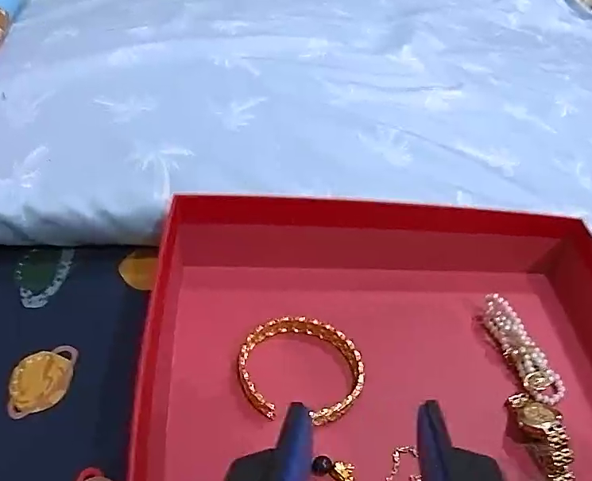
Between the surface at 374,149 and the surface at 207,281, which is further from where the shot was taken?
the surface at 374,149
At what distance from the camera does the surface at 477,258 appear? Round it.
approximately 28 cm
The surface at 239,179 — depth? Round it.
approximately 28 cm
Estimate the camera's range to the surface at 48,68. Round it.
approximately 36 cm
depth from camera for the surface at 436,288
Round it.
approximately 27 cm
